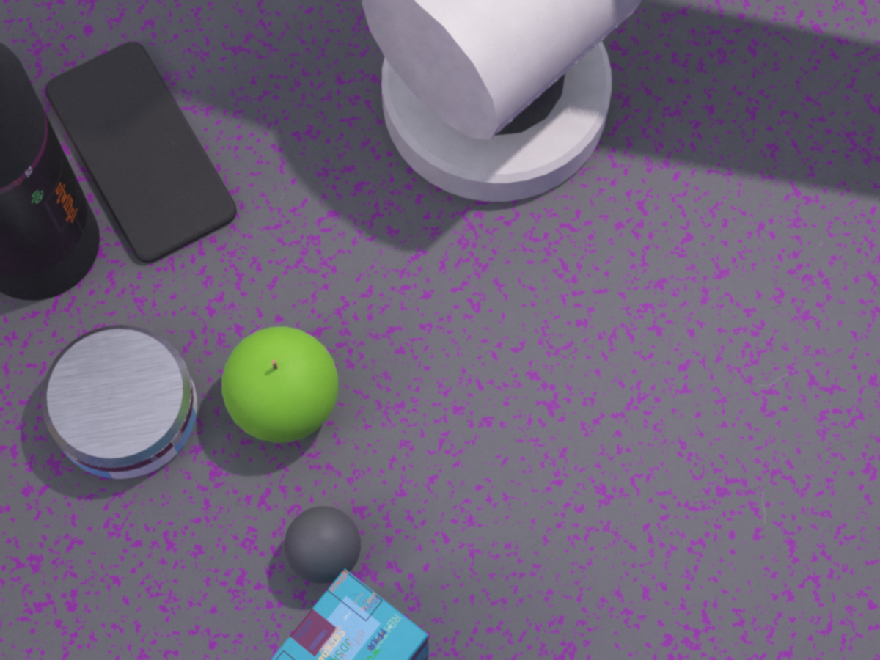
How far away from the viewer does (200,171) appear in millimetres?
993

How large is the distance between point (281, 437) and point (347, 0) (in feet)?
1.009

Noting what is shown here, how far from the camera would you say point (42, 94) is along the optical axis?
40.11 inches

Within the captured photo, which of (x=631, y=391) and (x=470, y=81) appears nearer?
(x=470, y=81)

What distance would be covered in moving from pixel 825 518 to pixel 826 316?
0.125m

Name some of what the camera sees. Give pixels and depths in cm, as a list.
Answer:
- can (119,402): 91.4 cm
- phone (141,152): 99.7 cm

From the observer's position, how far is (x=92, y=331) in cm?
93.1

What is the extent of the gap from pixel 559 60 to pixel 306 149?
0.198 meters

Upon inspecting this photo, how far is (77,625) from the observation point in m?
0.906

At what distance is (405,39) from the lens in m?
0.893

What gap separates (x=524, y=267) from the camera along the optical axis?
98.1 cm

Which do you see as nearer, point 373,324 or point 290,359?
point 290,359

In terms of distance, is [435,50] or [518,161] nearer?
[435,50]

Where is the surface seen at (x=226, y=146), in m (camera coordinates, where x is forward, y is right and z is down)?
(1.008, -0.133, -0.115)

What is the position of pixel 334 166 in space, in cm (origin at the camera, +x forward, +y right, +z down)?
(100.3, -6.6, -10.2)

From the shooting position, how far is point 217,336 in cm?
96.5

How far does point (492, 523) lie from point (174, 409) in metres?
0.193

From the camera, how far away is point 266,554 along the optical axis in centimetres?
92.0
